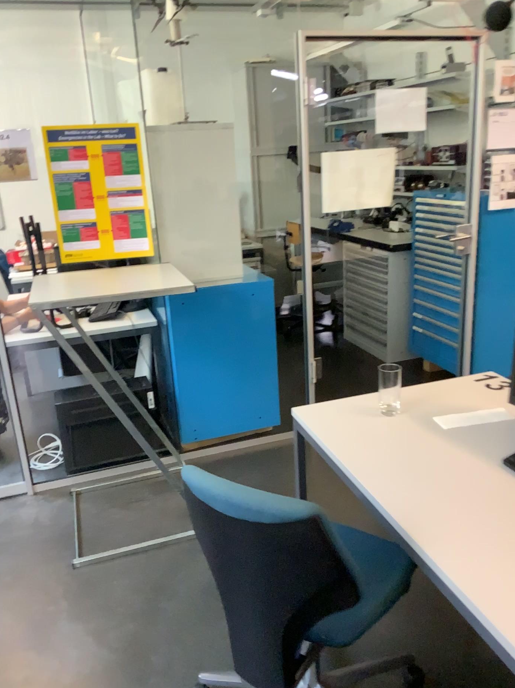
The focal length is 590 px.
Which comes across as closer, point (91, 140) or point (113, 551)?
point (113, 551)

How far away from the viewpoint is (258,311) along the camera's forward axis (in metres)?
3.20

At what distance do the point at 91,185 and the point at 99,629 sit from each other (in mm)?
1835

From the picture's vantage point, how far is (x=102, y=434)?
3.12 metres

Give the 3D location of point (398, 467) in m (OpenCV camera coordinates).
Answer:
(0.38, 0.33, 1.59)

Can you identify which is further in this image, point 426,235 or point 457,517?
point 426,235

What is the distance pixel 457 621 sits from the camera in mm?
2030

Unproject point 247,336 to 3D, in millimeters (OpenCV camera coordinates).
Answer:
(-53, -43, 3201)

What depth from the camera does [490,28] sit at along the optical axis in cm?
385

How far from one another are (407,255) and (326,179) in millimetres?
1274

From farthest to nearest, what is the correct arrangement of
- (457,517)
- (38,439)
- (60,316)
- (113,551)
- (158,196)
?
(38,439)
(60,316)
(158,196)
(113,551)
(457,517)

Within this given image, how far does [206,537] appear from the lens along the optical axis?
4.33 ft

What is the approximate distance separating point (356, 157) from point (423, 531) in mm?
2276

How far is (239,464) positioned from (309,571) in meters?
1.92

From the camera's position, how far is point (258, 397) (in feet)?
10.9

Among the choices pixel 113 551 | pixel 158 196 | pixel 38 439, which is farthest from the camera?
pixel 38 439

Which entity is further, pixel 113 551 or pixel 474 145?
pixel 474 145

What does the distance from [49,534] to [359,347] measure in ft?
9.49

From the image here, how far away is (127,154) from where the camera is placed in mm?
2701

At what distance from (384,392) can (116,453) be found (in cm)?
166

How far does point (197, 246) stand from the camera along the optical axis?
117 inches

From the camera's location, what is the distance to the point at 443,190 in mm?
3998

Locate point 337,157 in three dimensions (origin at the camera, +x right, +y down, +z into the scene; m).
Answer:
(0.43, -1.01, 3.18)
